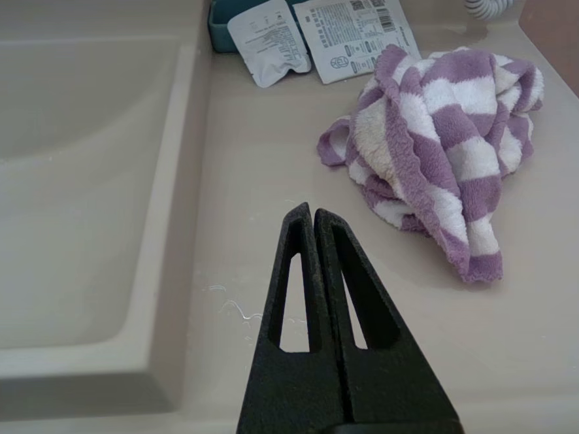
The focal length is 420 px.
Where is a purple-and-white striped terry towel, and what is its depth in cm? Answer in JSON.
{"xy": [430, 142], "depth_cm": 27.4}
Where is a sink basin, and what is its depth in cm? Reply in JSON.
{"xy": [27, 311], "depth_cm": 32.0}
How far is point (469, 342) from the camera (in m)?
0.265
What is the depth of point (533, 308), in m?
0.278
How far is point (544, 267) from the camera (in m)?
0.298
